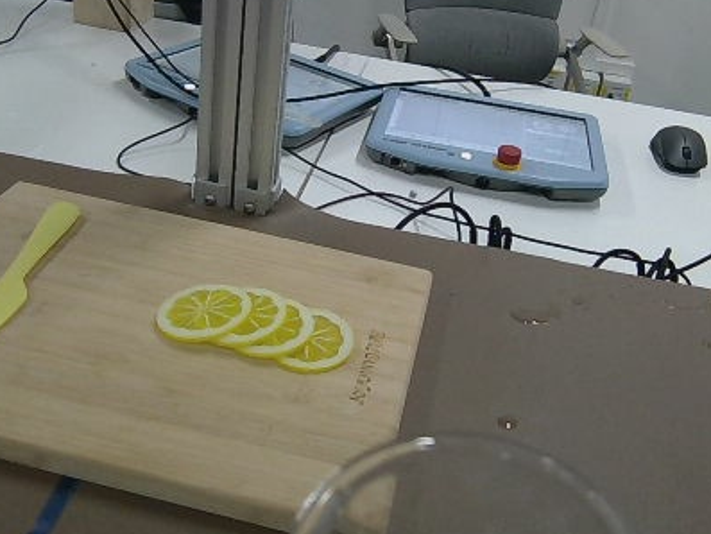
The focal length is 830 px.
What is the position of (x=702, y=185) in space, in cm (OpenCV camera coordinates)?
(45.4, -10.6, 106.4)

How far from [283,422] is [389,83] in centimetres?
78.4

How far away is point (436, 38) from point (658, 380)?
5.083 ft

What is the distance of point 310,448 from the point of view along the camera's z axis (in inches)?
17.98

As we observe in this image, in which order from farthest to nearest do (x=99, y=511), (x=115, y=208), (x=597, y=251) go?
(x=597, y=251), (x=115, y=208), (x=99, y=511)

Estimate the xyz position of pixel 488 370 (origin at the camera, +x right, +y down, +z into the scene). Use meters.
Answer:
(0.088, 0.068, 0.555)

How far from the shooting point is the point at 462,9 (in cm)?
202.8

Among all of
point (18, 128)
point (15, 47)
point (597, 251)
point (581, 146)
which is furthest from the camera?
point (15, 47)

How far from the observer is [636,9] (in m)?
2.374

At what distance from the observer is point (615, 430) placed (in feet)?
1.710

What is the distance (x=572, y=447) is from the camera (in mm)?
505

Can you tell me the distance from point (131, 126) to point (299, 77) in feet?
0.802

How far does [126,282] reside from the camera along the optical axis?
1.826ft

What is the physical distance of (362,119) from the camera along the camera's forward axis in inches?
43.44

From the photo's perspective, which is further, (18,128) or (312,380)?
(18,128)

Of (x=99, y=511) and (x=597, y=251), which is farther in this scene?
(x=597, y=251)

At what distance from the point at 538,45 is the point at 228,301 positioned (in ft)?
5.548

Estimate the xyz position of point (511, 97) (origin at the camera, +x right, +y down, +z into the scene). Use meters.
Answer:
(0.226, -0.246, 1.181)

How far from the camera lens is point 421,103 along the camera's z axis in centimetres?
110.7

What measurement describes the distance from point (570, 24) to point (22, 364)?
7.403 ft

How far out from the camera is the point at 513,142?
3.398 feet

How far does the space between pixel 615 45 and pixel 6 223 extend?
1.694m
